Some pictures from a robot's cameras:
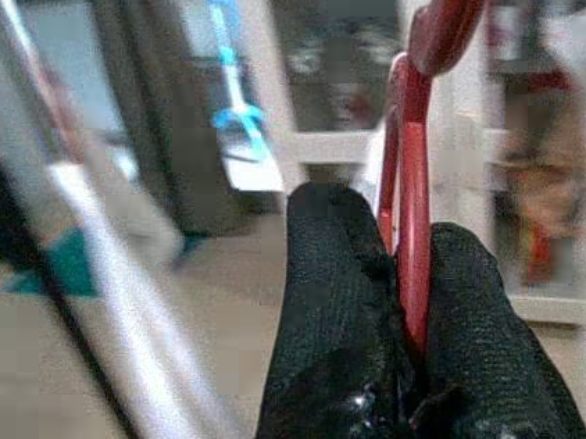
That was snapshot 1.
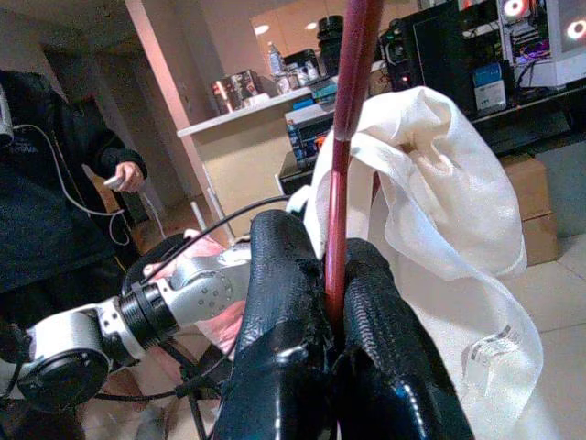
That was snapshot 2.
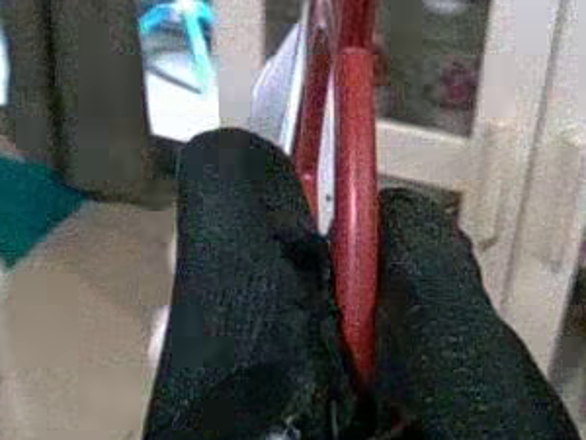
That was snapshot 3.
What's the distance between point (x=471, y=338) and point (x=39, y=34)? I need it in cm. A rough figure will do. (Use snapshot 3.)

about 136 cm

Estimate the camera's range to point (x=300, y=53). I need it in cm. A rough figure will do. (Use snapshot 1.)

about 100 cm

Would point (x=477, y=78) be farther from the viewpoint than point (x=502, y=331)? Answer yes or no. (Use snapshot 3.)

yes

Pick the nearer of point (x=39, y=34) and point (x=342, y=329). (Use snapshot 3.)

point (x=342, y=329)

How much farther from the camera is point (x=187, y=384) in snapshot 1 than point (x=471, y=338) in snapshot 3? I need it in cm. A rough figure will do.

30 cm

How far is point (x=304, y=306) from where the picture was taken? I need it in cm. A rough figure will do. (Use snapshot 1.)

about 7 cm

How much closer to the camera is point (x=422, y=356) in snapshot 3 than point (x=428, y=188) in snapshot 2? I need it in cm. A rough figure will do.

14 cm

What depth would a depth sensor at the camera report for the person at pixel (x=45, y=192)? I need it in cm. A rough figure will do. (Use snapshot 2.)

about 99 cm

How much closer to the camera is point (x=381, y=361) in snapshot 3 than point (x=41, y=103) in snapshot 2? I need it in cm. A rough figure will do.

94 cm

